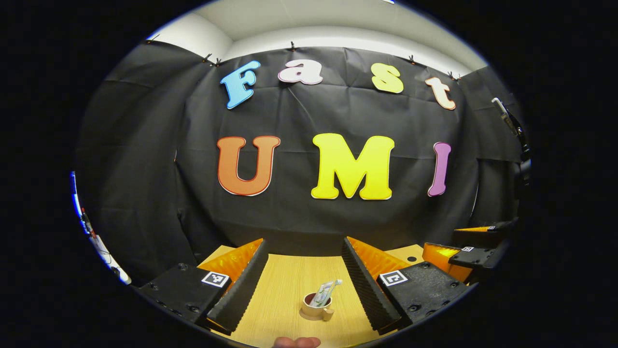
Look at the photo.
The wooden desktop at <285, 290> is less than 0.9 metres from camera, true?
yes

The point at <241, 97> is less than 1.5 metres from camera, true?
yes

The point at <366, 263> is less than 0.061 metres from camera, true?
no

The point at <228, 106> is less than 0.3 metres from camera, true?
no

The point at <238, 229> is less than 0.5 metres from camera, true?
no

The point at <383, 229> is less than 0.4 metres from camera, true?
no

